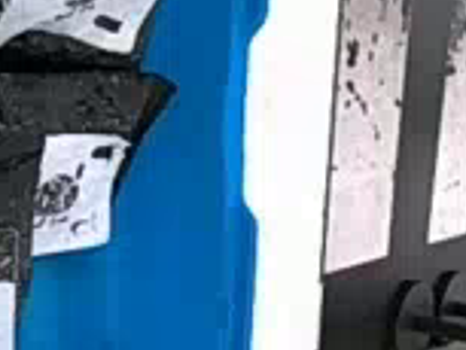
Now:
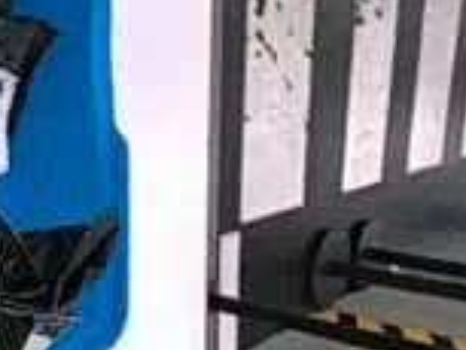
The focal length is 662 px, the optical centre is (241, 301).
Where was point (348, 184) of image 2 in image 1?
[434, 235]
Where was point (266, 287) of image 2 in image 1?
[346, 340]
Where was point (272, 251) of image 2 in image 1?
[353, 302]
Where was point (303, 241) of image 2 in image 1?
[385, 294]
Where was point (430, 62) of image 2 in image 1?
out of view
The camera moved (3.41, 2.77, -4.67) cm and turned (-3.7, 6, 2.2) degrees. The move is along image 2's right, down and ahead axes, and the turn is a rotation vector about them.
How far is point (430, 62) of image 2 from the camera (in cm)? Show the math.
Match in image 1: out of view, so can't triangulate
Depth ~ 315.9 cm
